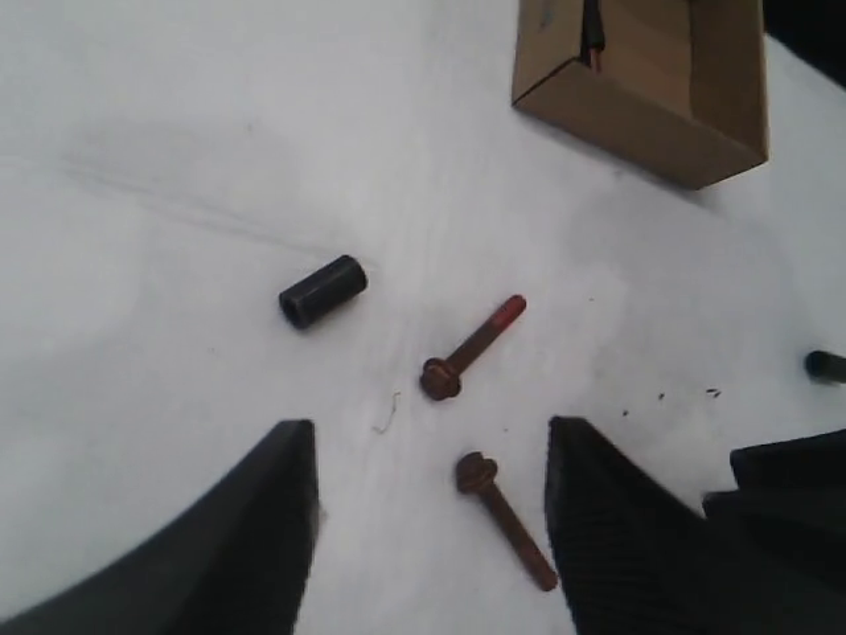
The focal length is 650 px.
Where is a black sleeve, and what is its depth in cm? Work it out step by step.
Pixel: (323, 291)
Opposite edges: (285, 317), (362, 265)
Size in the image = √((362 − 285)² + (317 − 265)²) = 93 px
True size ≈ 3.8 cm
Distance from the camera = focal length × true size / size in the image = 650 × 3.8 / 93 = 26.6 cm
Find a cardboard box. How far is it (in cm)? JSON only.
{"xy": [648, 80], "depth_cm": 42.4}
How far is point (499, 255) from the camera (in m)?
0.337
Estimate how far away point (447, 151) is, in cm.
33.5
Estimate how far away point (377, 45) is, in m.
0.328
